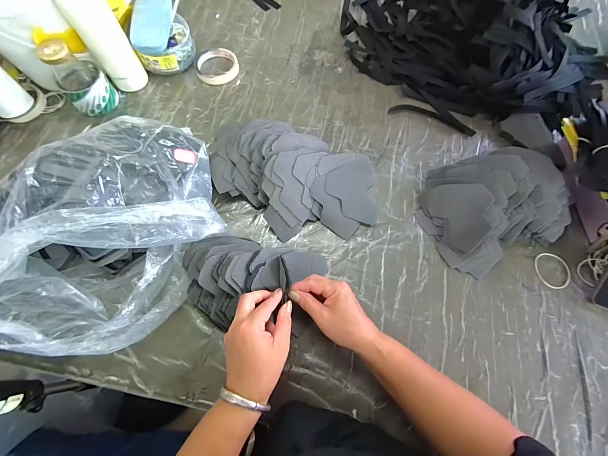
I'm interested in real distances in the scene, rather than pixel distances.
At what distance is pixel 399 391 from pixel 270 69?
65.1 centimetres

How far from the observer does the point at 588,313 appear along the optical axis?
1.432 ft

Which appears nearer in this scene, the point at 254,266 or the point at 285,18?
the point at 254,266

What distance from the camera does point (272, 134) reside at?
0.505 m

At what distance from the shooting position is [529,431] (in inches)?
14.96

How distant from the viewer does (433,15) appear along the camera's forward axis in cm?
63.0

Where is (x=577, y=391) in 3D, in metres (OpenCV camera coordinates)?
(0.390, 0.232, 0.398)

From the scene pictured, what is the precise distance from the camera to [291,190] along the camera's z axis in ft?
1.625

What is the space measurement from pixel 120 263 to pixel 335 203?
1.181ft

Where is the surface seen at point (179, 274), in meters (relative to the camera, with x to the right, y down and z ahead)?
(-0.194, 0.074, 0.469)

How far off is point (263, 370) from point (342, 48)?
0.668 meters

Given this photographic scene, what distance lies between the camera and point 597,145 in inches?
17.29

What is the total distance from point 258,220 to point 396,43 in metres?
0.496

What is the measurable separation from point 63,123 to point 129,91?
14.3 centimetres

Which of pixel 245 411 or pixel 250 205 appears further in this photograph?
pixel 250 205

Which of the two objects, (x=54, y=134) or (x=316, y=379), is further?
(x=54, y=134)

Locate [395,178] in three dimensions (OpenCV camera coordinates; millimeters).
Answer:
(173, -93, 539)

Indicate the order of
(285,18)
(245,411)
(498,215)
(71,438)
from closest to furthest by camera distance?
(245,411) → (498,215) → (285,18) → (71,438)

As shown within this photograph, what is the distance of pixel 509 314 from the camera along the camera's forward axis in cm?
44.2

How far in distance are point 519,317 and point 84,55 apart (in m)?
0.886

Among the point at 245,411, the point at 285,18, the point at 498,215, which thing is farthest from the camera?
the point at 285,18

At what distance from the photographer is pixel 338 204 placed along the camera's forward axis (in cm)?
51.0

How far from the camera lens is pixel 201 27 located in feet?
2.275
